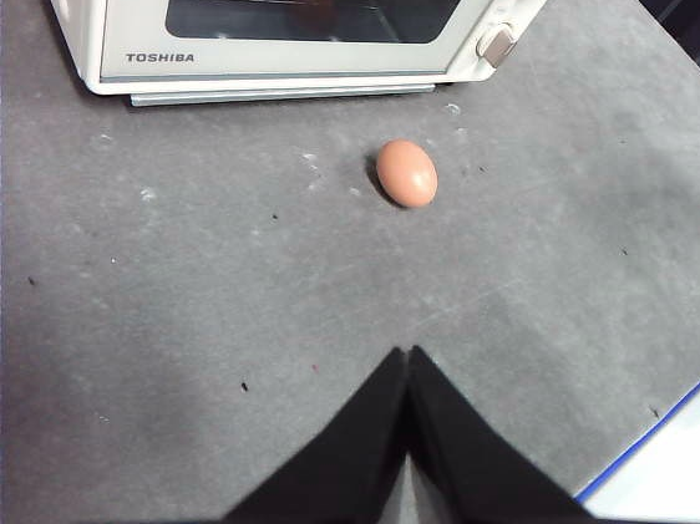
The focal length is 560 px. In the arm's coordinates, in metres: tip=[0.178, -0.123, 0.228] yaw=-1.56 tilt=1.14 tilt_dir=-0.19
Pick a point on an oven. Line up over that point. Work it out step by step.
Oven: at (138, 1)
Going straight down, the gripper lands: below the picture
Error right in the picture: about -0.122 m
Error up in the picture: about 0.240 m
Picture right, in the arm's axes = (cos(yaw), sin(yaw)) = (cos(-1.56), sin(-1.56)) = (0.011, -1.000)
Picture up, in the arm's axes = (-sin(yaw), cos(yaw)) = (1.000, 0.011)
Move = error right * picture right + error up * picture up = -0.122 * (0.011, -1.000) + 0.240 * (1.000, 0.011) = (0.239, 0.125) m
Target = tip + move = (0.178, -0.123) + (0.239, 0.125) = (0.417, 0.002) m
Length of the move = sqrt(0.239^2 + 0.125^2) = 0.270 m
Lined up already (within 0.02 m)? 0.270 >= 0.02, so no
